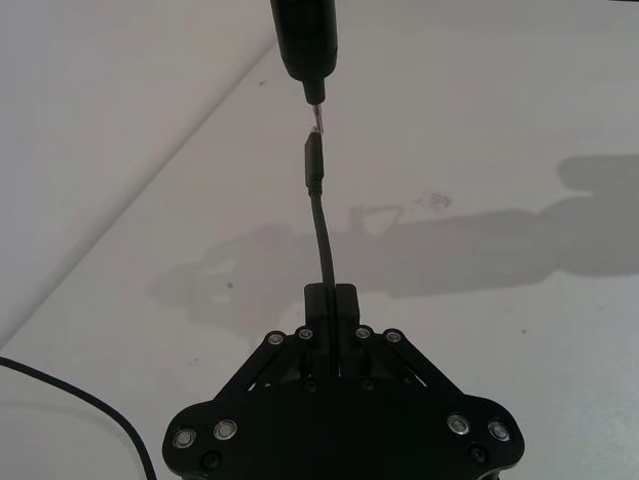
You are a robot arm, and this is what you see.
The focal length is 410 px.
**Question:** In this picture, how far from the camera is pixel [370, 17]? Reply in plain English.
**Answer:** It's 21.6 inches away.

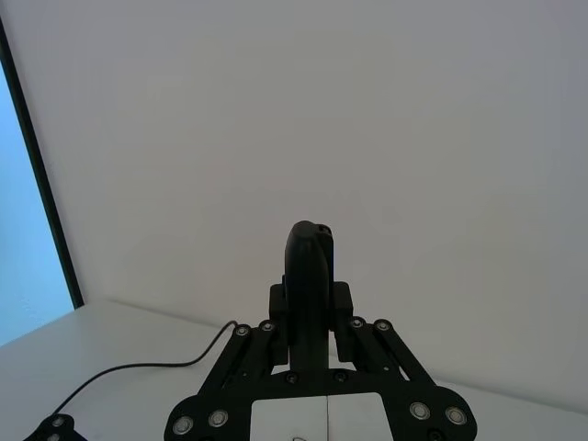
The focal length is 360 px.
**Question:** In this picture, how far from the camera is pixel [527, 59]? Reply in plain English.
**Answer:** It's 14.0 inches away.

